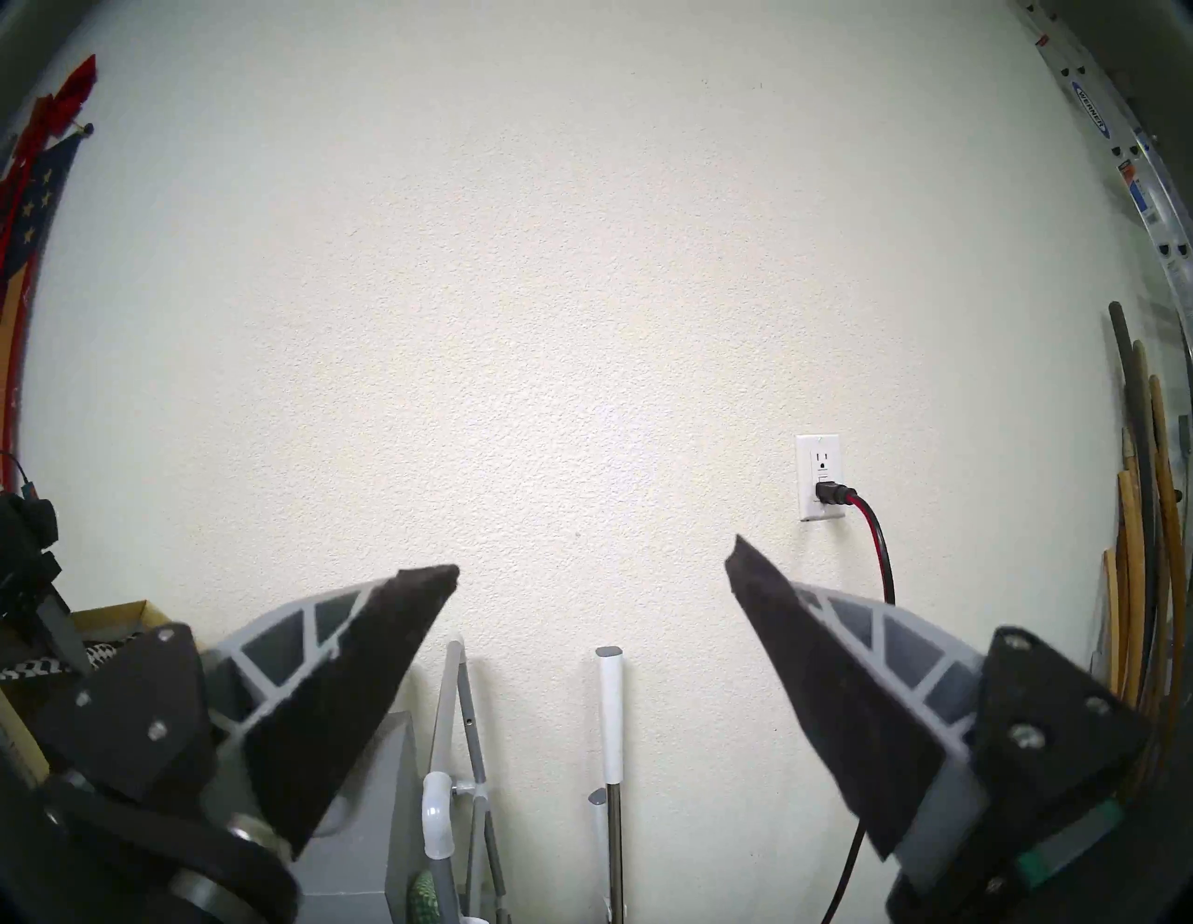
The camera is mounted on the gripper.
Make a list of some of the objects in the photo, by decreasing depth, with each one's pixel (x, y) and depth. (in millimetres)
white electrical outlet: [819, 459], 592 mm
black power cord: [827, 492], 568 mm
white and metal pole: [610, 658], 495 mm
gray metal folding frame: [440, 787], 229 mm

